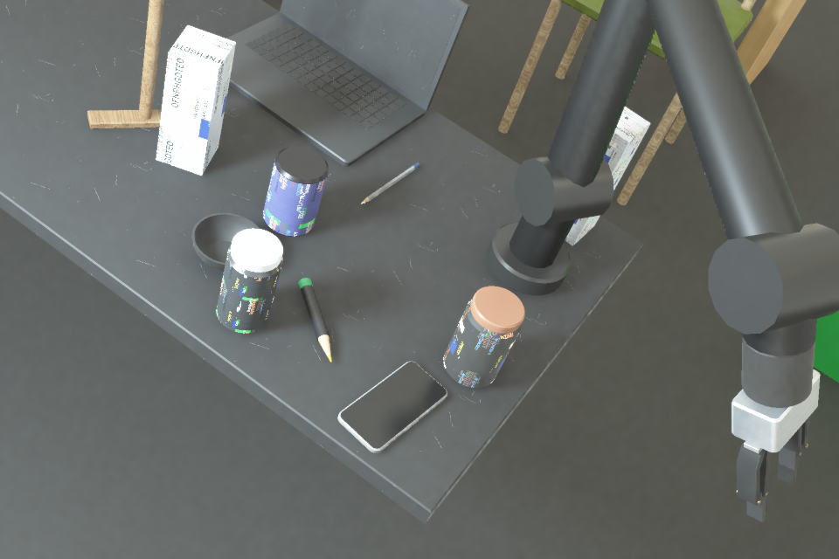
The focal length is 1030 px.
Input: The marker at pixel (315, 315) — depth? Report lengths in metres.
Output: ~1.35 meters.
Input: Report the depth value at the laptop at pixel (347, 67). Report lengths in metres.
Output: ~1.74 meters.
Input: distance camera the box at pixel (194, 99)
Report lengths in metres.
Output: ~1.39 meters.
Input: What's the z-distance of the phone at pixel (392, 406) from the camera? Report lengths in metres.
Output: ~1.29 meters.
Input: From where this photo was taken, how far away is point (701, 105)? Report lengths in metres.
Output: ~1.07 meters.
